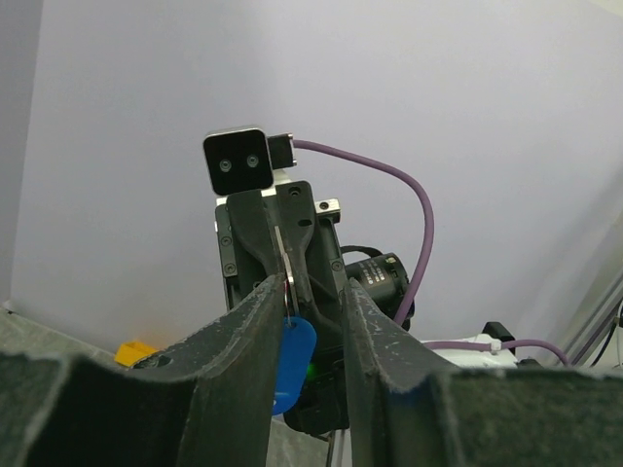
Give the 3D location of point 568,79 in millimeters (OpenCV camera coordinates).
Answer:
(397, -238, 626)

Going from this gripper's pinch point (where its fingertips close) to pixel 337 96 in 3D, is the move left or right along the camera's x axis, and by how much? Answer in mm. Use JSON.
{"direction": "right", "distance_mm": 41}

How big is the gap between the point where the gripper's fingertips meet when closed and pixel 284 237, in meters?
0.068

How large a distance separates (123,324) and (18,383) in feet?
2.974

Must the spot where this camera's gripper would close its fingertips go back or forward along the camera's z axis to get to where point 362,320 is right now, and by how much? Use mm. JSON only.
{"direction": "back", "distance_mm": 49}

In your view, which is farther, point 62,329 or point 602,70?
point 62,329

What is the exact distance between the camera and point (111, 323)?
854mm

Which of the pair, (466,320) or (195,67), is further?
(466,320)

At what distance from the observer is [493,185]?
2.249ft

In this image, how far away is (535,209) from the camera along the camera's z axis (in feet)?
2.272

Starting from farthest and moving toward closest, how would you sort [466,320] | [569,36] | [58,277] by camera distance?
[58,277] > [466,320] > [569,36]

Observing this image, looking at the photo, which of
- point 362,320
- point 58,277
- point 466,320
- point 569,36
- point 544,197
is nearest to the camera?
point 362,320

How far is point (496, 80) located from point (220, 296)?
604 millimetres

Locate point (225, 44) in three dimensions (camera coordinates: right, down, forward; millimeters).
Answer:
(-133, -294, 657)

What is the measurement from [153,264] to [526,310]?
0.698 metres

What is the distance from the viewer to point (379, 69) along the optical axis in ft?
2.124

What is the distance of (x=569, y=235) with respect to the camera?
27.60 inches

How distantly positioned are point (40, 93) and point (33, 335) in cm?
44.1

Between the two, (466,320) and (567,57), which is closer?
(567,57)

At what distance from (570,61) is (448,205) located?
11.12 inches

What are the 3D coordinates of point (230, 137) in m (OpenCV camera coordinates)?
(-0.052, -0.062, 0.276)

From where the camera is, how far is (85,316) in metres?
0.857

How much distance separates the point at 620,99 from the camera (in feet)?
2.066

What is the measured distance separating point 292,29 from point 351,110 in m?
0.150

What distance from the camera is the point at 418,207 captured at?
2.329 feet

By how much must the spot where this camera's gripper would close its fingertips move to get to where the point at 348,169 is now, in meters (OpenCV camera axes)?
(0.061, -0.124, 0.549)

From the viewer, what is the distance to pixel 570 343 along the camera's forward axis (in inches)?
27.60
